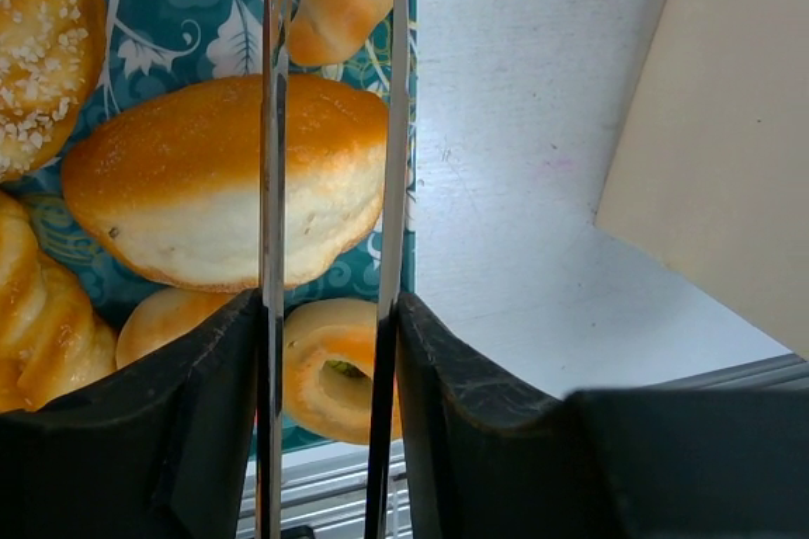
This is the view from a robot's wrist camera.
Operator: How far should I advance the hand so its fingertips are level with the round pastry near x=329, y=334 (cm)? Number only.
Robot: 5.8
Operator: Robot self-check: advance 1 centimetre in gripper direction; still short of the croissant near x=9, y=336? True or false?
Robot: true
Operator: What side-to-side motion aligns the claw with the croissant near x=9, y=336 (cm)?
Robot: 14.1 to the left
